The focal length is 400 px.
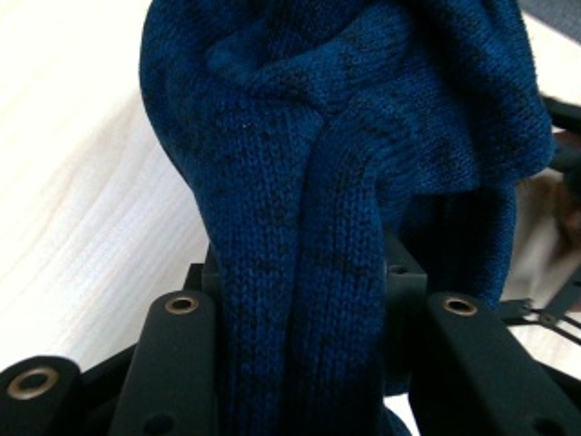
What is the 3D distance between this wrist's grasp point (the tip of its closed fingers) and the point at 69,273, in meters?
0.18

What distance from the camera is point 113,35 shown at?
27.3 centimetres

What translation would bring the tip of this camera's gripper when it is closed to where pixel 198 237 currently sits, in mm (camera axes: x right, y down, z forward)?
(-60, 5, 133)

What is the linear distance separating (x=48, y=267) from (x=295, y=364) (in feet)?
0.70

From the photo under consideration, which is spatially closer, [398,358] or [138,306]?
[398,358]

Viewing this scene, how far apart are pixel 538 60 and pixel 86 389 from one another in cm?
37.9

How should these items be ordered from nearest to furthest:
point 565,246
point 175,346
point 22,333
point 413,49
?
1. point 175,346
2. point 413,49
3. point 22,333
4. point 565,246

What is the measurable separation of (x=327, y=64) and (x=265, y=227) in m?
0.04

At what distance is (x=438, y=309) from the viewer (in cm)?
7.3

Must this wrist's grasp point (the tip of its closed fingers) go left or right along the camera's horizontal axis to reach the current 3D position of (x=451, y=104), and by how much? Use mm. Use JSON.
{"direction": "right", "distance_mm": 35}

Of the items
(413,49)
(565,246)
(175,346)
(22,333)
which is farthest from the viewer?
(565,246)

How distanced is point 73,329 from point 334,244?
0.21m

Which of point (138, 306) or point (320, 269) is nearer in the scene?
point (320, 269)

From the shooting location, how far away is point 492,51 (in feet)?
0.28

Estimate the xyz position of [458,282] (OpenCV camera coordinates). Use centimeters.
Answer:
(4.8, 1.9, 11.7)

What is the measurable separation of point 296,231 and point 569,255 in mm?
285

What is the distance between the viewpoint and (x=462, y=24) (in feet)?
0.28

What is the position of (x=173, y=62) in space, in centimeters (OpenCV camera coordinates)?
(-2.8, -3.7, 9.1)

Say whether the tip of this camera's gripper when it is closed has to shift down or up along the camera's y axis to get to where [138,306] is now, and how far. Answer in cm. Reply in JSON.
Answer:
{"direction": "down", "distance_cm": 4.6}

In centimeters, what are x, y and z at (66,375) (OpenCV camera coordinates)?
(-3.4, 2.4, 5.6)

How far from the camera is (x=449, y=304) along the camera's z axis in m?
0.08

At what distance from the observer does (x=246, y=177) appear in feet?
0.25

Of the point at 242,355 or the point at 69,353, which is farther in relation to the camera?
the point at 69,353

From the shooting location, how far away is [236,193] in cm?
7.6

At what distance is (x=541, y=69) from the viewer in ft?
1.06

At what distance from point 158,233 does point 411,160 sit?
191 mm

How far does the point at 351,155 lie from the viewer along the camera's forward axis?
79 millimetres
